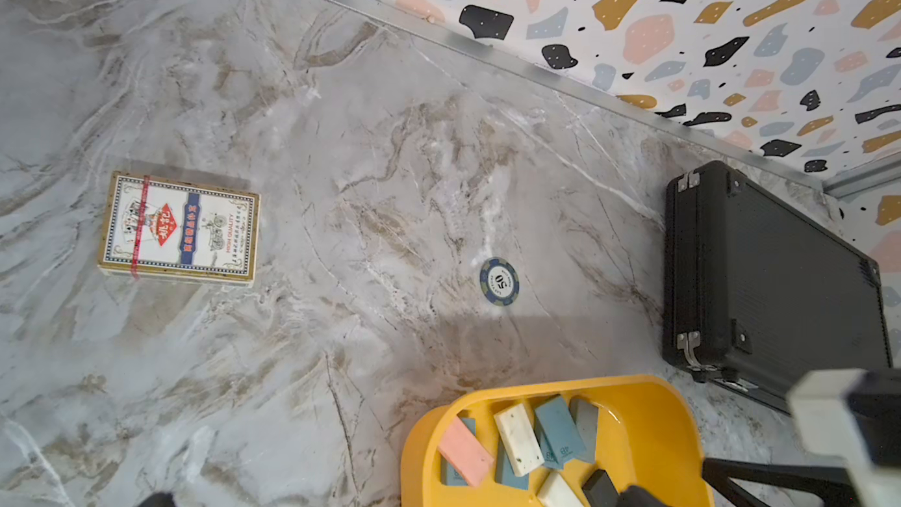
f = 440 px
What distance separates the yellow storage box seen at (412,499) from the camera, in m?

0.269

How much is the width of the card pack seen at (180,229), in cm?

5.6

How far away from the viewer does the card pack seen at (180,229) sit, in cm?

27.7

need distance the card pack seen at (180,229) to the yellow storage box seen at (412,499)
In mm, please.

214

